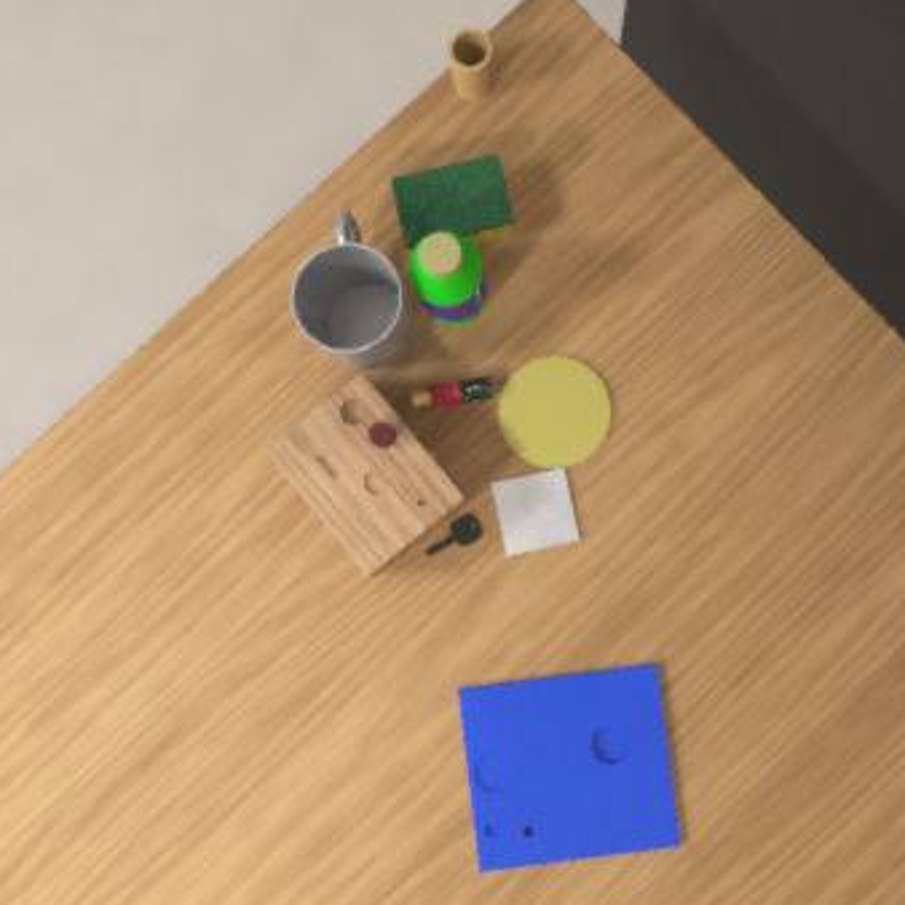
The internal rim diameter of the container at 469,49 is 2.8 cm.
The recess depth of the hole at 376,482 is 0.3 cm.
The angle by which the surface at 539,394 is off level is 0°.
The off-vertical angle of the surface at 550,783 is 90°.
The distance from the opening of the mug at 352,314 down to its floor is 9.8 cm.
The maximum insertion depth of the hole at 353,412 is 0.8 cm.
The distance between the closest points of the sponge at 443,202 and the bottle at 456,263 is 0.8 cm.
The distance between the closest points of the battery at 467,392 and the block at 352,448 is 1.1 cm.
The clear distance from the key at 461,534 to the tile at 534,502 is 1.5 cm.
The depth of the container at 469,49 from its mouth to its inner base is 5.2 cm.
